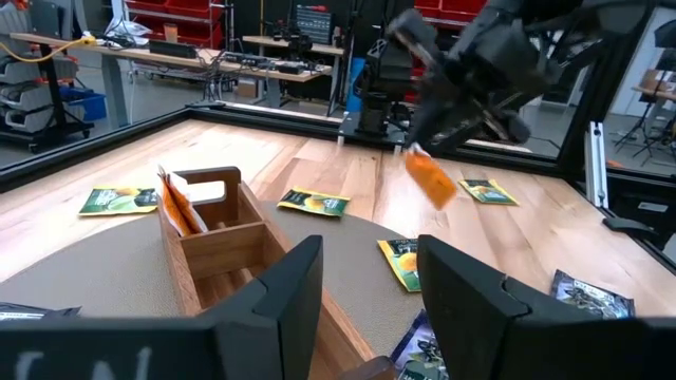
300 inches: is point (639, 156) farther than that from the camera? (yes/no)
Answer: no
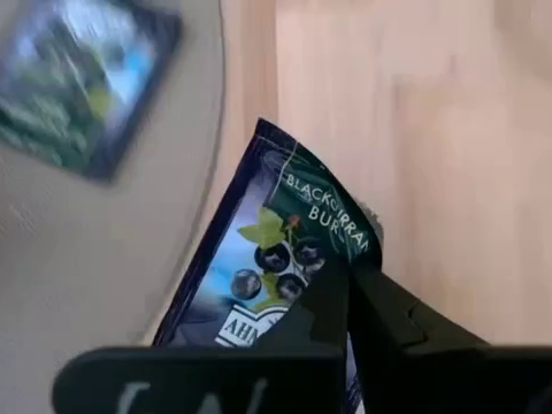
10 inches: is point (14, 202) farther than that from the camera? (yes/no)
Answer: no
